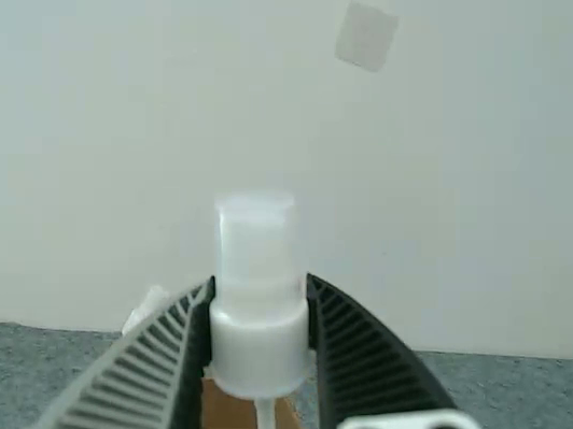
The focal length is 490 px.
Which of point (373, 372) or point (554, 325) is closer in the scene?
point (373, 372)

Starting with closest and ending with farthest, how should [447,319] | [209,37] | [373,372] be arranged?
[373,372] → [209,37] → [447,319]

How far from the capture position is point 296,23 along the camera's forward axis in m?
0.48

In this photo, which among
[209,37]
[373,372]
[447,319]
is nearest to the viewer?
[373,372]

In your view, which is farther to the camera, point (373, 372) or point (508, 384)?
point (508, 384)

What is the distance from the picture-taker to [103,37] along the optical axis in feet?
1.47

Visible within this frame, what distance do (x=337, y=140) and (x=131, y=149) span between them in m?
0.21

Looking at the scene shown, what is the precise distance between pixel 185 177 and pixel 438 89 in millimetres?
287

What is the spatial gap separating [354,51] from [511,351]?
452 mm

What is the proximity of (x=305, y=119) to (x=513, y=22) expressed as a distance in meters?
0.24

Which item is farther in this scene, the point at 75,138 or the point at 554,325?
the point at 554,325

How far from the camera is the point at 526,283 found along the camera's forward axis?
626mm

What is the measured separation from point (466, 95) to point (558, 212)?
0.20m

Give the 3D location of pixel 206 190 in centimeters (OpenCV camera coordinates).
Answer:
(-8.6, -2.5, 51.5)

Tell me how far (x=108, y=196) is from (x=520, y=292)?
516 millimetres

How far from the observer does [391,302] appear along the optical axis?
1.986 feet

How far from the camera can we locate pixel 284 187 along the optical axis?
0.53 meters

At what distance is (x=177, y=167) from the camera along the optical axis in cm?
50.0

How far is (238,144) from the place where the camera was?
0.50 m

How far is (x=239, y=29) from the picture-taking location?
46.8 cm

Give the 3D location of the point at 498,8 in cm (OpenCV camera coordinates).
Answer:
(22.1, -21.6, 50.8)

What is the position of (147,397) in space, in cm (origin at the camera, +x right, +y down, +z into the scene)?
(-2.4, 3.2, 8.4)

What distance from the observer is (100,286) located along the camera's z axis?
533mm
